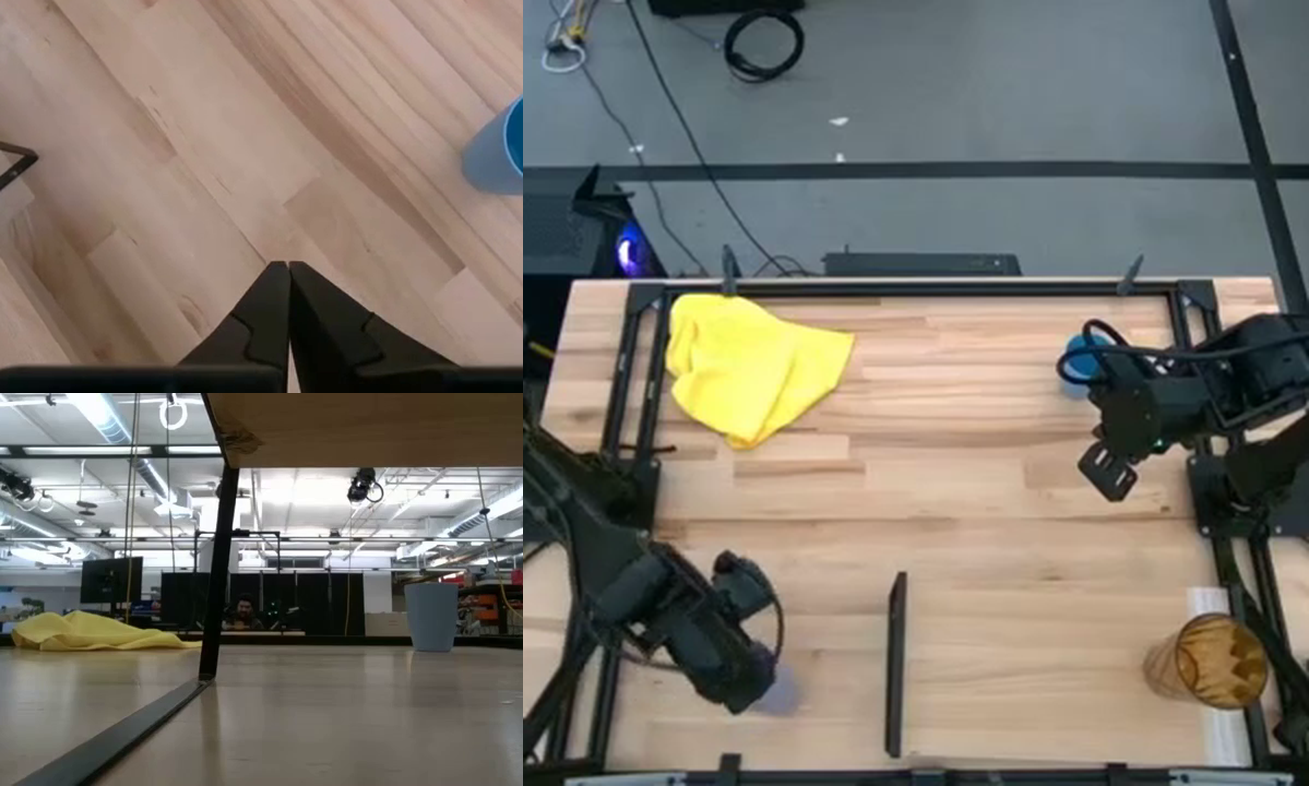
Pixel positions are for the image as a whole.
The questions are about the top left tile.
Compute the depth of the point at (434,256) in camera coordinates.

390 mm

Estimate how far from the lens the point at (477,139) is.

366 mm

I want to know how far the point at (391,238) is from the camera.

394 mm

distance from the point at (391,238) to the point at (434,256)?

42 mm

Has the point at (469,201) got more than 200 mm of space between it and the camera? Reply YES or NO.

YES

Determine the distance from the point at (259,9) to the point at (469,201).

279 mm

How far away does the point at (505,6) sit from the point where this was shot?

417 mm

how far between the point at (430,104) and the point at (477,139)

63 mm

